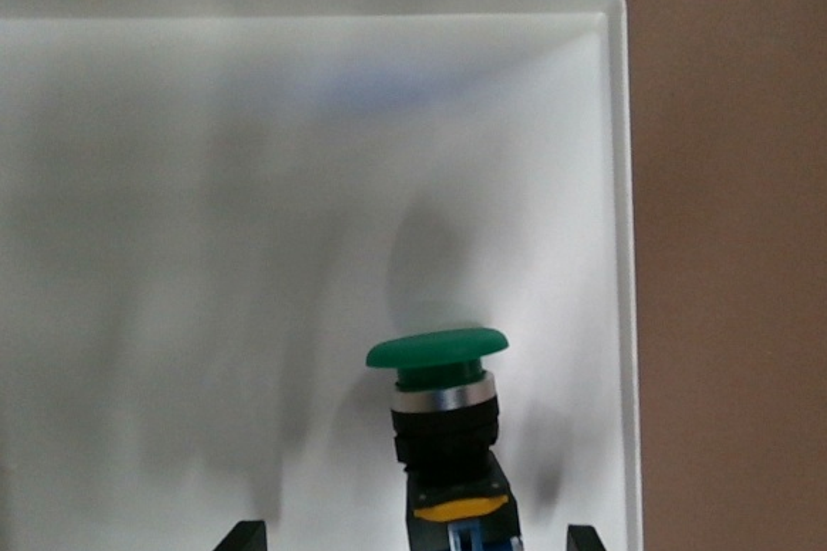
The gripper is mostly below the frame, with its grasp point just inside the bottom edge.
* **TCP correction for the green cap at pixel (441, 359):** Right 6 mm, up 57 mm.
